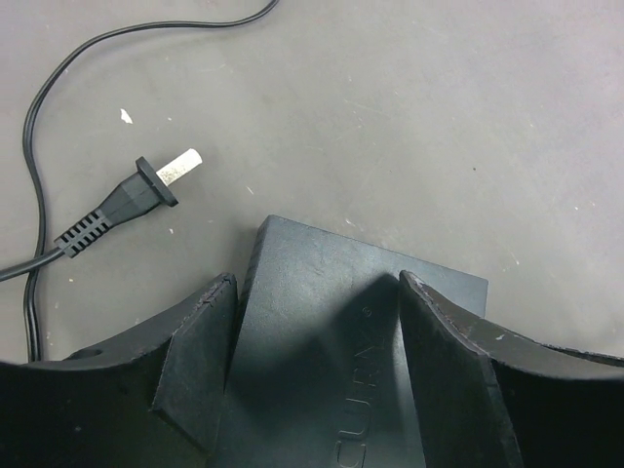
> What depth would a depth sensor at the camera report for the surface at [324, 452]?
5.1 inches.
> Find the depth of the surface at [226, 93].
6.6 inches.
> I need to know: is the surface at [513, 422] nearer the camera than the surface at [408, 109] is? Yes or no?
Yes.
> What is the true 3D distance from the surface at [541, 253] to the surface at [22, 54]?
10.1 inches.
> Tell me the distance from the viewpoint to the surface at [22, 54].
5.7 inches.
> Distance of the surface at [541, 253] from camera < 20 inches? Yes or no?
Yes.
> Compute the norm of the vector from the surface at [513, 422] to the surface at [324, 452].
3.5 inches.
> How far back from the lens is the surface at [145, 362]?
2.8 inches.
